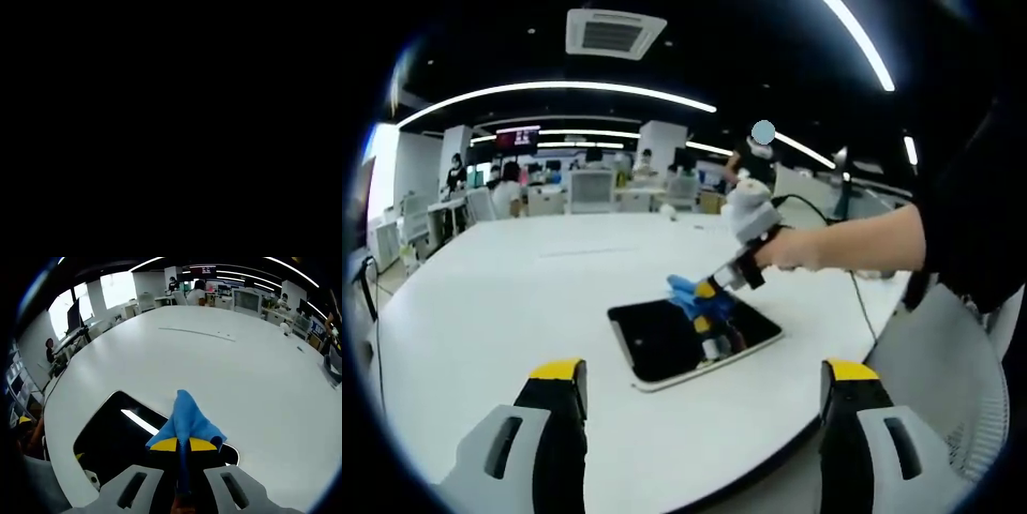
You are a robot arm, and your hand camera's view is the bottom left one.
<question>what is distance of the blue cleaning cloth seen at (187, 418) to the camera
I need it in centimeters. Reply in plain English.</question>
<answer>The camera's distance to the blue cleaning cloth seen at (187, 418) comes out to 11.6 cm.</answer>
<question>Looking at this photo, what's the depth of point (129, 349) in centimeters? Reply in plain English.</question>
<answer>In camera coordinates, point (129, 349) has a depth of 30.9 cm.</answer>
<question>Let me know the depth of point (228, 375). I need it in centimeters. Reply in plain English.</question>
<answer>The camera is separated from point (228, 375) by 19.7 cm.</answer>
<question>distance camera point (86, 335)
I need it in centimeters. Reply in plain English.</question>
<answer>The camera is separated from point (86, 335) by 63.1 cm.</answer>
